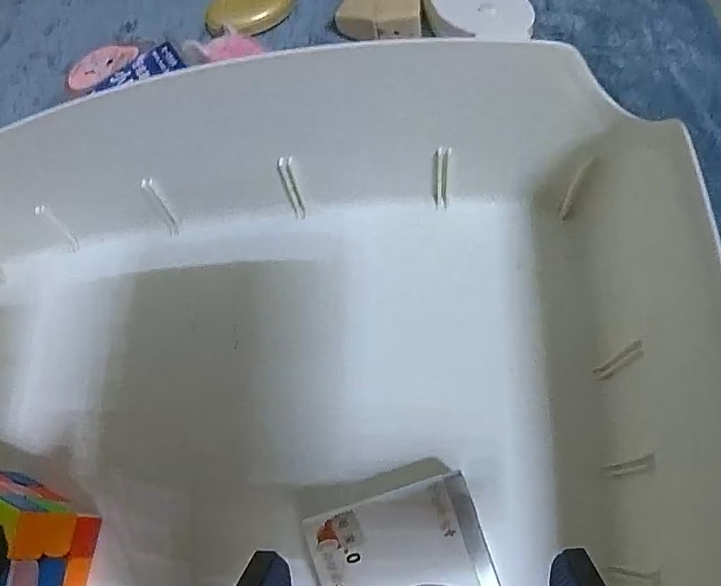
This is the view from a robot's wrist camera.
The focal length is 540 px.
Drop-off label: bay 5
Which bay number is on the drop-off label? The drop-off label says bay 5.
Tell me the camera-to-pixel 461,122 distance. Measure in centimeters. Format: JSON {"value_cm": 17.4}
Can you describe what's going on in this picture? A gripper's dark fingertips reach into a white bin holding a white box with printing on it and a colorful puzzle cube, while several other items lie on a blue surface outside it.
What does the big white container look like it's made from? Molded plastic
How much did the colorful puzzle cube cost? The photo can't tell me what the cube cost.
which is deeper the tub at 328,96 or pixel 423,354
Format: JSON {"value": "pixel 423,354"}
